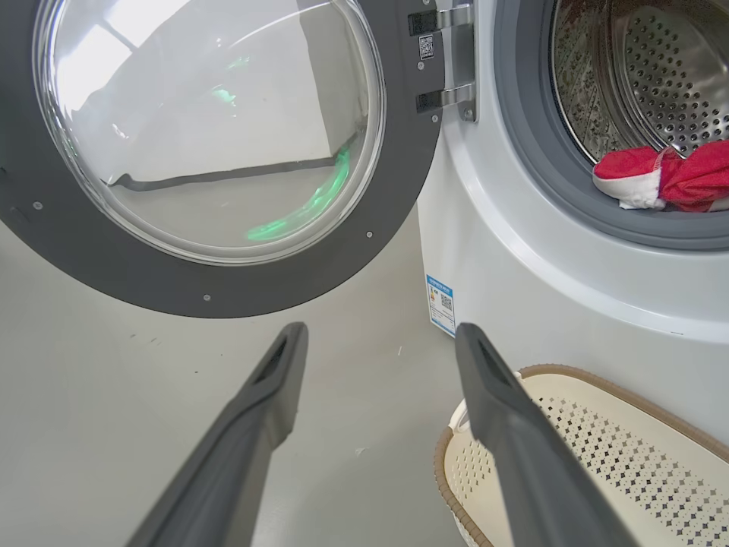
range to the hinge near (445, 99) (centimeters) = 42.8
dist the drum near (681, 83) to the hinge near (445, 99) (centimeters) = 41.5
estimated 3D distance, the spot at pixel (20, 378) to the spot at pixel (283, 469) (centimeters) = 69.7
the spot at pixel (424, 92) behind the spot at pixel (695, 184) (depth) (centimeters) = 9.1
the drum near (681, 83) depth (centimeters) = 55.3
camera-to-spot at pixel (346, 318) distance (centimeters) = 81.7
